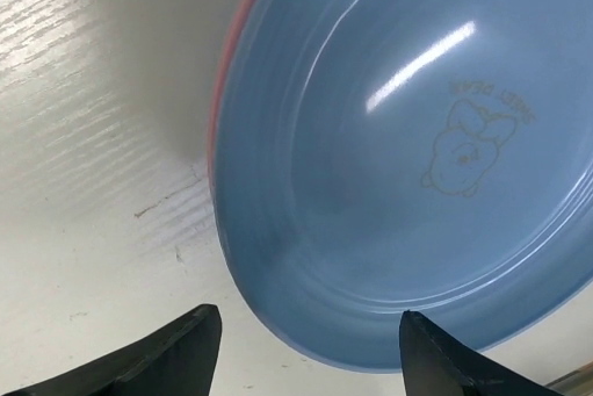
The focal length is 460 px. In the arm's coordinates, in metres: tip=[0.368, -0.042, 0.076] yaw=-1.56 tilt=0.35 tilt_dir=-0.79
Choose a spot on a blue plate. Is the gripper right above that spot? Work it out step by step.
Blue plate: at (447, 151)
Where the gripper would land: (286, 258)
Gap right in the picture ≈ 0.072 m
Gap up in the picture ≈ 0.028 m
Picture right, in the arm's axes = (cos(yaw), sin(yaw)) = (cos(-1.56), sin(-1.56)) = (0.011, -1.000)
Picture up, in the arm's axes = (-sin(yaw), cos(yaw)) = (1.000, 0.011)
Move = gap right × picture right + gap up × picture up = 0.072 × (0.011, -1.000) + 0.028 × (1.000, 0.011) = (0.029, -0.072) m
Target = tip + move = (0.368, -0.042) + (0.029, -0.072) = (0.397, -0.114) m
Length of the move = √(0.029² + (-0.072)²) = 0.078 m
Lined up (within 0.02 m)? 0.078 ≥ 0.02, so no
